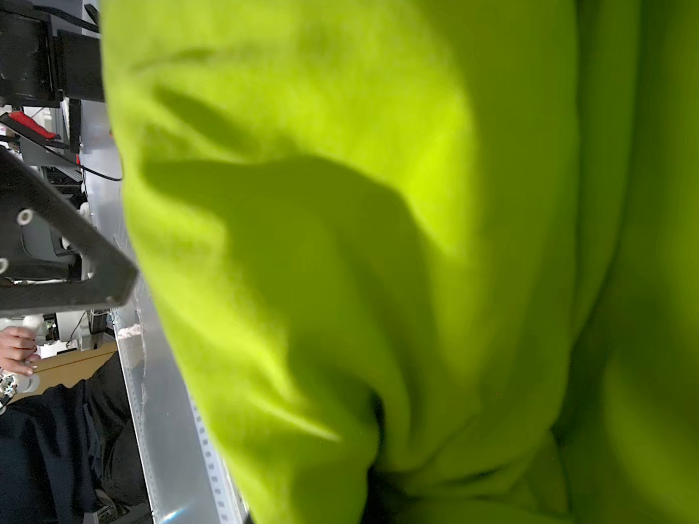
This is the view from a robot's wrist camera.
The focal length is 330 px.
The 3D distance between pixel (448, 245) and pixel (25, 247) comes to 6.8 inches.
The camera is separated from pixel (448, 245) by 2.3 inches.
The real-world distance between pixel (189, 336) and pixel (39, 411) is approximately 45.5 inches.
As the crow flies, pixel (421, 490) to pixel (192, 335) is 2.3 inches.
Seen from the camera, pixel (25, 247) lies at a depth of 5.2 inches.
The camera sees pixel (39, 411) at a depth of 32.2 inches.
Between pixel (66, 432) and pixel (189, 336), the lens is nearest to pixel (189, 336).
